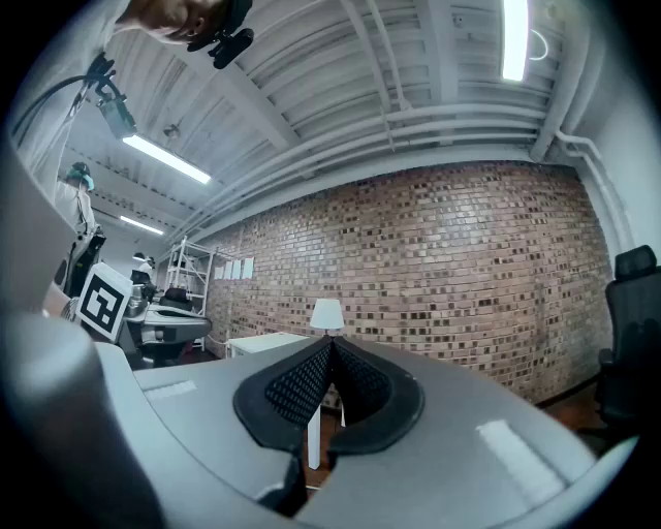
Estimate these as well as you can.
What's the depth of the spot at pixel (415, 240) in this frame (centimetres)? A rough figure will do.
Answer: Estimated at 121 cm.
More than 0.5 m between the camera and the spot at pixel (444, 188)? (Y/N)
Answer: Y
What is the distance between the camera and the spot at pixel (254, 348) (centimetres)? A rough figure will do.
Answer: Around 92 cm.
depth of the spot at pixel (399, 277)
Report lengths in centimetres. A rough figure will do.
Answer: It's about 120 cm away.
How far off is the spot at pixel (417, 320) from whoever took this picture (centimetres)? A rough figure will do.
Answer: It's roughly 105 cm from the lens.
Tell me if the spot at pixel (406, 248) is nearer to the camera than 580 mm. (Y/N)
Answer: N
